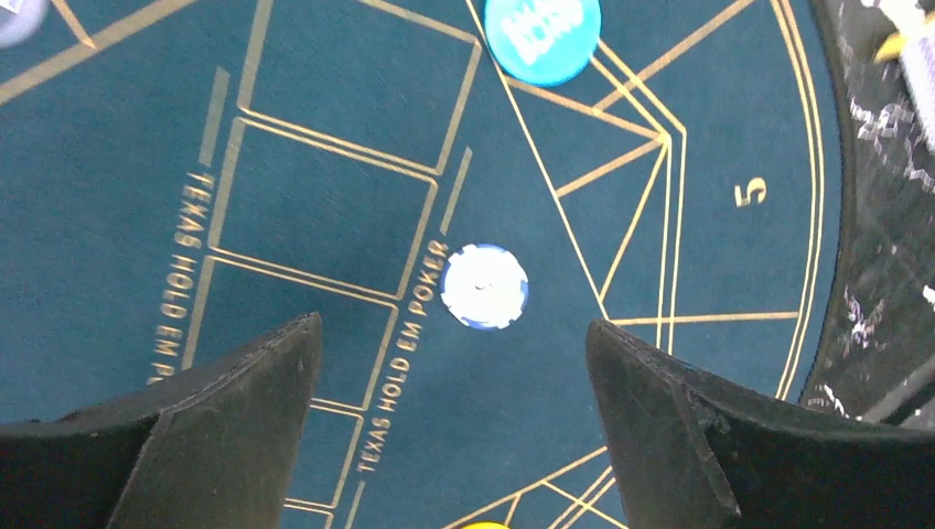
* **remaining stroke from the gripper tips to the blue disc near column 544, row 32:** 5 in
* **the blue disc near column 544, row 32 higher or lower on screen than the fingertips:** higher
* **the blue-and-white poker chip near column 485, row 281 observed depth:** 9 in
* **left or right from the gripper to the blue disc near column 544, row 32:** right
